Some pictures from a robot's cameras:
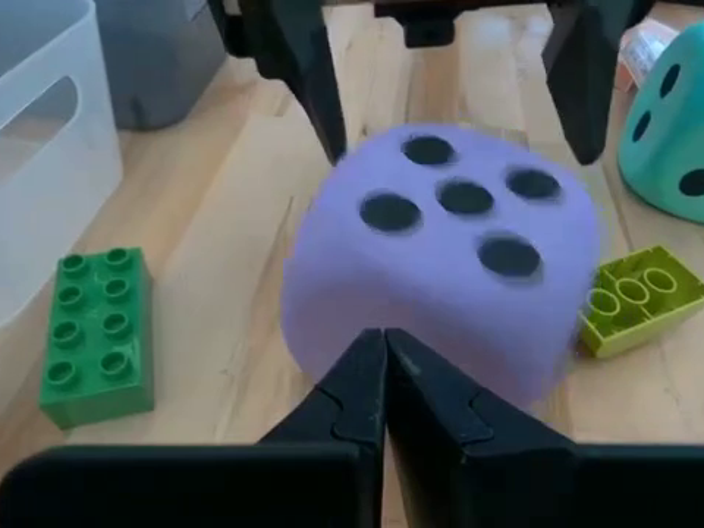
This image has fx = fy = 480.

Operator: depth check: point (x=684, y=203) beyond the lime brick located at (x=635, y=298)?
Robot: yes
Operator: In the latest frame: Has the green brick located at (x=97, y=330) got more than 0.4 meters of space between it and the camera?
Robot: no
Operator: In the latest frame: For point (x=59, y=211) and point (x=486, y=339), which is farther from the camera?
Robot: point (x=59, y=211)
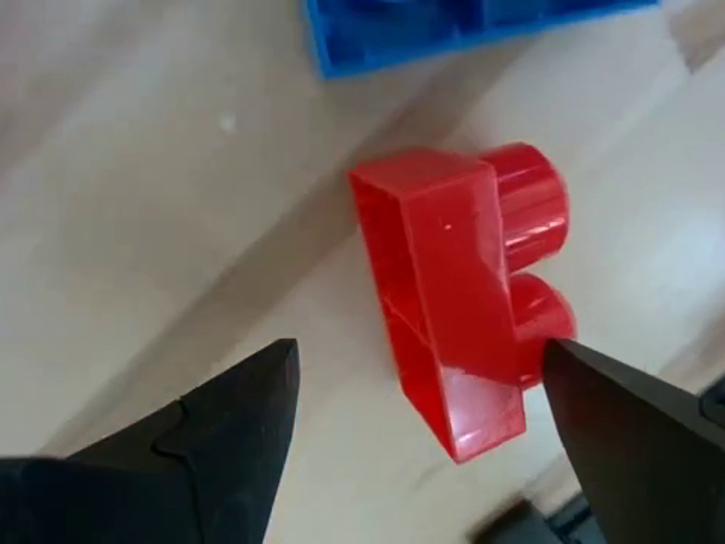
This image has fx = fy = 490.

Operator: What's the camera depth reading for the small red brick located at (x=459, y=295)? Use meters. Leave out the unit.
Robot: 0.09
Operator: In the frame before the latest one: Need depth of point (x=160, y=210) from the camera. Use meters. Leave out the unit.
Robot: 0.23
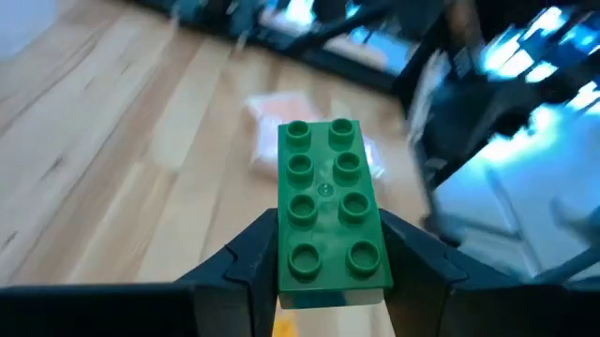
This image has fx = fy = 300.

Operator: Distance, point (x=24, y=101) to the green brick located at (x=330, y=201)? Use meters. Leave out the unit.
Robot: 0.36
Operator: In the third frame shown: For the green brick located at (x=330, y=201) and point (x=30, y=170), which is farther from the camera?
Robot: point (x=30, y=170)
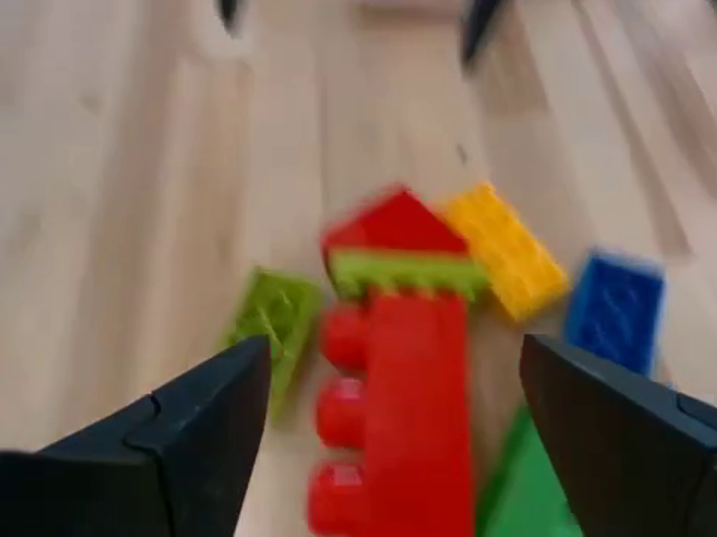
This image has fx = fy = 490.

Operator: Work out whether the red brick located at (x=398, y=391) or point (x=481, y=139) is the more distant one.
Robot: point (x=481, y=139)
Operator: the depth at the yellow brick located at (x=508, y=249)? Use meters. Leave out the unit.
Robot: 0.22
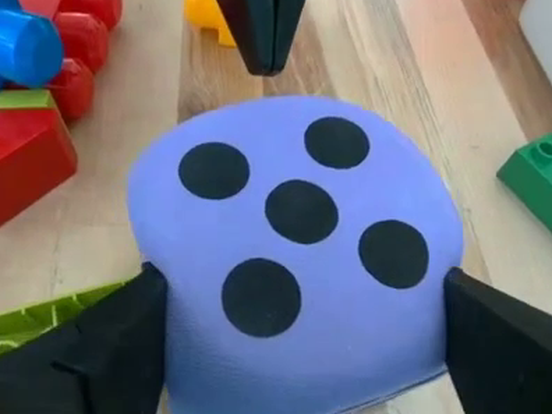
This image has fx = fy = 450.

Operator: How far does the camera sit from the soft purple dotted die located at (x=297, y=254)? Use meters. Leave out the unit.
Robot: 0.10
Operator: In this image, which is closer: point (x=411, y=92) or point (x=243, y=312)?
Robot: point (x=243, y=312)
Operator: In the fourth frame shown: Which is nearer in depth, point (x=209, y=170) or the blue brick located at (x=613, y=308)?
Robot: blue brick located at (x=613, y=308)
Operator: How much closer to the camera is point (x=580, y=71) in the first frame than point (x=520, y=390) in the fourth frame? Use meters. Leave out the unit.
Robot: 0.04
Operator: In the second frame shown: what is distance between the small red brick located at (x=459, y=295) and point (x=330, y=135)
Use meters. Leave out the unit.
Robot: 0.04
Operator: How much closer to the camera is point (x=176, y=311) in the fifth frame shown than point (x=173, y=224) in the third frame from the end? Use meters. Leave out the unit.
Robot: 0.19
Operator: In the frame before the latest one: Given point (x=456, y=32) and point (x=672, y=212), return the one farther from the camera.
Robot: point (x=456, y=32)
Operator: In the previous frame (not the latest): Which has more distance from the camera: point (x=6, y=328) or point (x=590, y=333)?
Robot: point (x=6, y=328)
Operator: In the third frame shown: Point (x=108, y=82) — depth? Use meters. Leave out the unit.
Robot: 0.36
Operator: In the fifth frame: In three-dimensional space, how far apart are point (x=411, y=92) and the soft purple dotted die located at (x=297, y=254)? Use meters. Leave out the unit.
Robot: 0.17
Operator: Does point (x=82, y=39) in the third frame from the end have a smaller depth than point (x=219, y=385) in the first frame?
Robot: no
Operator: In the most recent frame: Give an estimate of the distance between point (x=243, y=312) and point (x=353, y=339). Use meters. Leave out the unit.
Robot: 0.02
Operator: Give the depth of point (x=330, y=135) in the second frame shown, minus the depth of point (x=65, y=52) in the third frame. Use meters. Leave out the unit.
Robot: -0.26
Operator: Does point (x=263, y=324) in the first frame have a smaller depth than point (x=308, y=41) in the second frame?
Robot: no
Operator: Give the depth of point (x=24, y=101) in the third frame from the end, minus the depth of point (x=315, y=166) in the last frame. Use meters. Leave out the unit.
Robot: 0.19
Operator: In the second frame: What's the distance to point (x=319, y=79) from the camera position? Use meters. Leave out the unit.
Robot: 0.09
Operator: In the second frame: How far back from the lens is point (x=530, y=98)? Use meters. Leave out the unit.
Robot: 0.10
